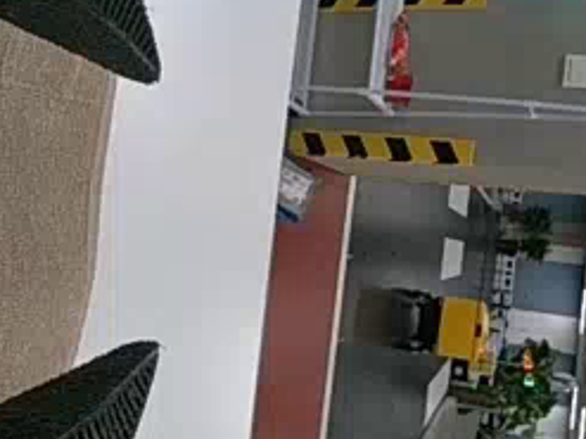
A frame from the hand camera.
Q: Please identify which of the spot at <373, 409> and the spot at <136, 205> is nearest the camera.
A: spot at <136, 205>
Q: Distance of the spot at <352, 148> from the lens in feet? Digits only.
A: 7
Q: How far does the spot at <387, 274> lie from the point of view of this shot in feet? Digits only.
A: 13
